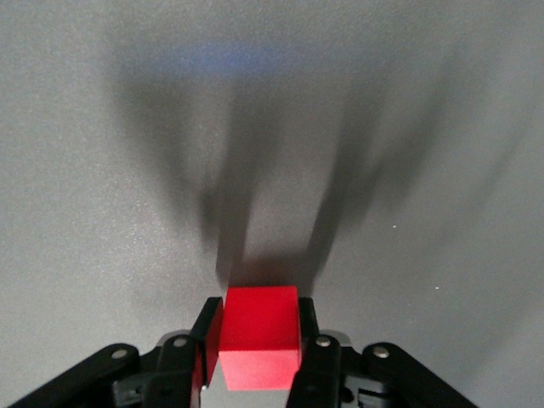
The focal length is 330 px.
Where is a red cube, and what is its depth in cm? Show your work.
Location: (259, 342)
Edge pixels: (260, 287), (260, 389)
Size in the image = 389 − 287 = 102 px
Actual size ≈ 4.3 cm
Depth = focal length × actual size / size in the image = 330 × 4.3 / 102 = 13.9 cm
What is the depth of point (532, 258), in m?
0.17
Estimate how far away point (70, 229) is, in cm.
13.4
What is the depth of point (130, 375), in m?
0.11
